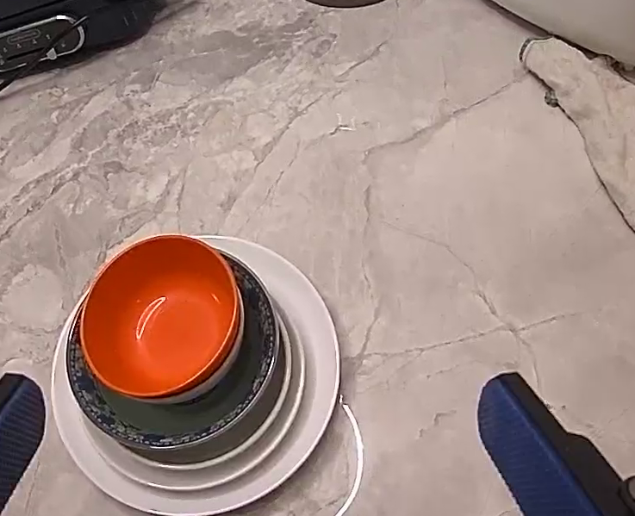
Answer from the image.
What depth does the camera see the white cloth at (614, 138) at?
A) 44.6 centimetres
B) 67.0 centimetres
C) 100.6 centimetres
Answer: A
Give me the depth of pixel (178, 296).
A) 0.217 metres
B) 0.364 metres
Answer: B
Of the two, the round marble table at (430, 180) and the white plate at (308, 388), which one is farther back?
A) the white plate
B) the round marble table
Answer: B
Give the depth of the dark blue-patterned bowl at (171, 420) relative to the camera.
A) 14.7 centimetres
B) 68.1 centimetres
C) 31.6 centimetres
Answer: C
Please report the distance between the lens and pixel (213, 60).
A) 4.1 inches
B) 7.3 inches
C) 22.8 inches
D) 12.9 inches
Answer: C
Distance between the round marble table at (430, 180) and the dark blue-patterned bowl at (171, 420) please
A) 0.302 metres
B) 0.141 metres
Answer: A
